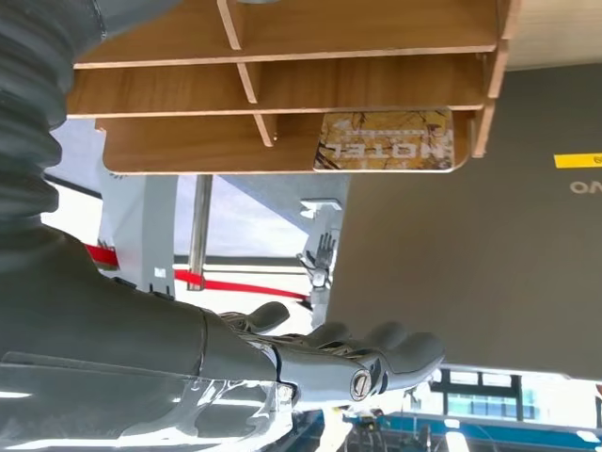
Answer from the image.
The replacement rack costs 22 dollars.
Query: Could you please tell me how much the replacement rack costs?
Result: The replacement rack costs 22 dollars.
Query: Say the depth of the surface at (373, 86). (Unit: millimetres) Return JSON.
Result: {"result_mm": 180}
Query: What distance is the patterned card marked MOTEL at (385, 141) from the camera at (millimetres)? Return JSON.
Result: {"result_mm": 167}
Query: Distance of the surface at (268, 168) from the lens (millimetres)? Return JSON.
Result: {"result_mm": 211}
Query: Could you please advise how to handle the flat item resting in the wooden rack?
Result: Grip it gently by its edges and ease it out of the rack without bending it.
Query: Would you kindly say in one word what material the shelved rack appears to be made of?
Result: Wood
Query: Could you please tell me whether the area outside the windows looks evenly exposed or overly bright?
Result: The area by the windows looks overly bright and washed out.
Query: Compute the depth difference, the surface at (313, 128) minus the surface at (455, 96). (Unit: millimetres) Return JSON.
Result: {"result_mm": 42}
